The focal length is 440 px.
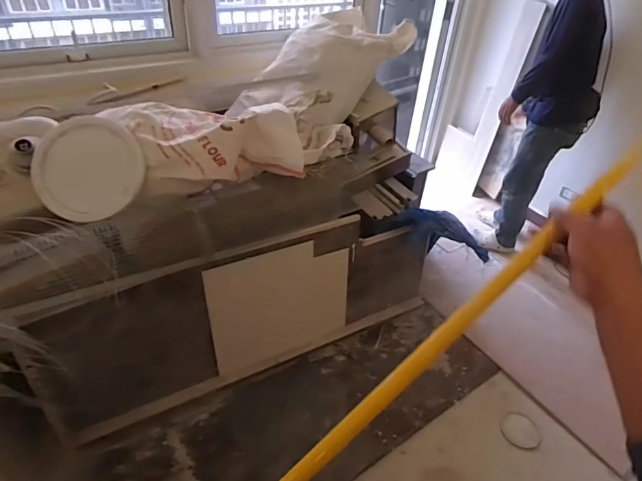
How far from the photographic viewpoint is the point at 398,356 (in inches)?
72.34

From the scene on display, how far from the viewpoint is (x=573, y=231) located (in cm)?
43.9

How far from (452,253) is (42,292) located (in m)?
1.779

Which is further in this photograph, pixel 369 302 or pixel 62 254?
pixel 369 302

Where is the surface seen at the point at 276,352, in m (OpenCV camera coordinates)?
(-0.169, 0.436, 1.739)

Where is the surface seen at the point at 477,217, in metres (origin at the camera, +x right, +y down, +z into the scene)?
(0.929, -0.136, 2.572)

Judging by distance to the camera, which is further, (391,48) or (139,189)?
(391,48)

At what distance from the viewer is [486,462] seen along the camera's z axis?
4.998 ft

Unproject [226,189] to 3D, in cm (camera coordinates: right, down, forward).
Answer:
(-31.4, -17.2, 152.3)

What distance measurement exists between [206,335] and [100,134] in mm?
712

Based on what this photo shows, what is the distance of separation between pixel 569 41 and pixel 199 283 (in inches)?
67.94

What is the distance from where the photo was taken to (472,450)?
5.086 feet

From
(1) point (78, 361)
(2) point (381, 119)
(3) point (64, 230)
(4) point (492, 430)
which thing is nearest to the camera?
(3) point (64, 230)

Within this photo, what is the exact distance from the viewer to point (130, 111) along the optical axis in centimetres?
134.0

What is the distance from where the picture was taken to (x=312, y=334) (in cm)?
179.2

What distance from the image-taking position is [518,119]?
2.392m

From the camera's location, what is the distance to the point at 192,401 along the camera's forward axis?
1.638 meters

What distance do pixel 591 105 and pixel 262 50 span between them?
1.512 m

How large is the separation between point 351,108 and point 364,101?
6.8cm

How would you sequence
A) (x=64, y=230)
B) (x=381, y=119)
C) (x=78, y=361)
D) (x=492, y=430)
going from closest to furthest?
(x=64, y=230)
(x=78, y=361)
(x=492, y=430)
(x=381, y=119)

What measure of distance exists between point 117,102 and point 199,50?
16.82 inches

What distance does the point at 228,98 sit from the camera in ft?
5.717
